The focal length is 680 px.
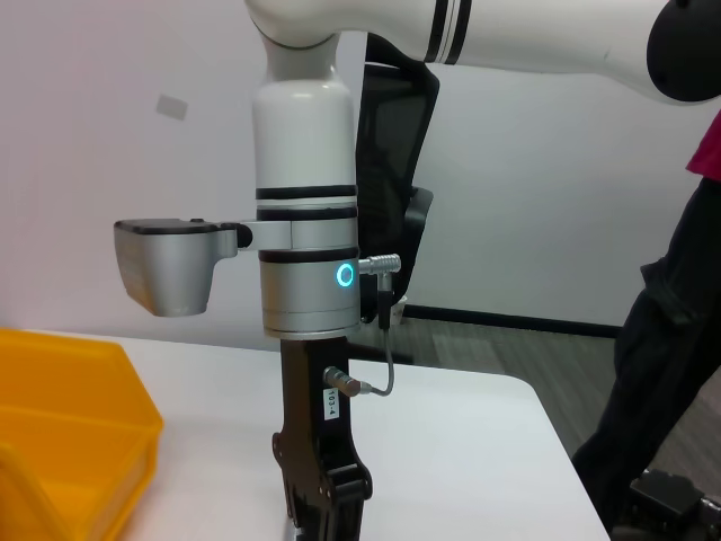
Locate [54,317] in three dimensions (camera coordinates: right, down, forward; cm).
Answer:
(-34.1, 5.0, 79.2)

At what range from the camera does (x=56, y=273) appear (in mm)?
777

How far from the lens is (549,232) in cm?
284.7

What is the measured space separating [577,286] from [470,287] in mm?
460

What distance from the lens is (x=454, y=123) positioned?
265.9 cm

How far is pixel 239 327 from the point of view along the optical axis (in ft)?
2.69

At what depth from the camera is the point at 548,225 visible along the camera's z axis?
2837mm

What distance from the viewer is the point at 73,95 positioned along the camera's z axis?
724mm

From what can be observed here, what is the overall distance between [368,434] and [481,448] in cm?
10.5

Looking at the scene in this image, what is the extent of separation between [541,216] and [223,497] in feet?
8.14

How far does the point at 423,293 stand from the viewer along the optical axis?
114.74 inches

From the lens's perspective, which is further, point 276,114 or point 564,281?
point 564,281

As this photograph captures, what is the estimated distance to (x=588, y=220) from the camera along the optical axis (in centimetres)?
284.1

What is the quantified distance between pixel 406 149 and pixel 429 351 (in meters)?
0.92

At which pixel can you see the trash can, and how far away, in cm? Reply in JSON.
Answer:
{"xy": [56, 440], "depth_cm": 51.1}

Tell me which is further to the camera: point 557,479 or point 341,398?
point 557,479

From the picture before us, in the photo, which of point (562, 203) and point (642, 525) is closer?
point (642, 525)

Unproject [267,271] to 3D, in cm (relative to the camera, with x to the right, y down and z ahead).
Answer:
(-5.0, -0.2, 40.4)
